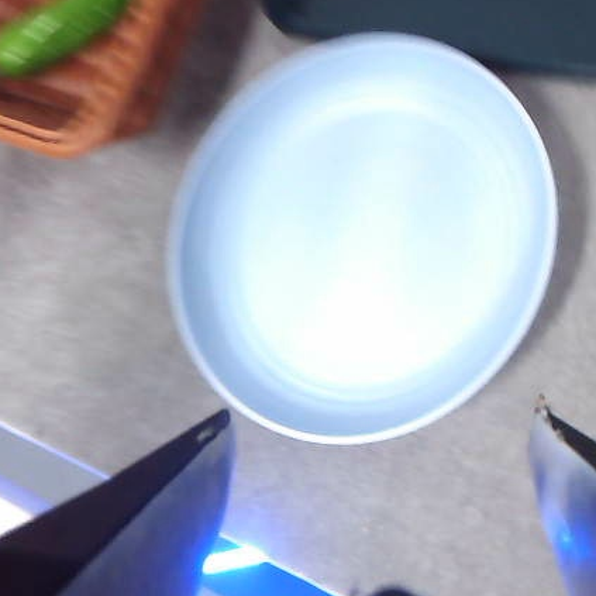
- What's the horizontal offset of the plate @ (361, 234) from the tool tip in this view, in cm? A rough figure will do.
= left 1
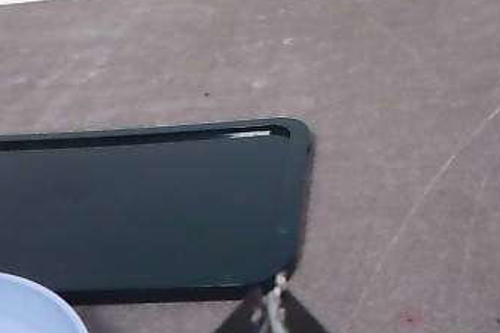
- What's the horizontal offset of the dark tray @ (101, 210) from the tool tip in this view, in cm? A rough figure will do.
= left 10
